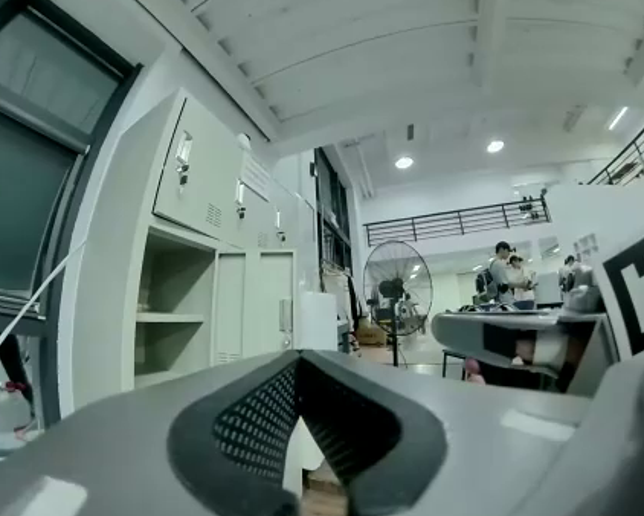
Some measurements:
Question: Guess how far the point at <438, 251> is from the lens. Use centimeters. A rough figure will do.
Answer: ~528 cm

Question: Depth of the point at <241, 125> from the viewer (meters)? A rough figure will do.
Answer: ~1.59 m

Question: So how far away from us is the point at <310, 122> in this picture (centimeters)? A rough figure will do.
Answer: ~184 cm

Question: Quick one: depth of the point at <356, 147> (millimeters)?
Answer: ~5082 mm

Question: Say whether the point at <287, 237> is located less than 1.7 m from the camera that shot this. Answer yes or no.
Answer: yes

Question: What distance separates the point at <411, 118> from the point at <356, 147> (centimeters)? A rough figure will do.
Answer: ~374 cm

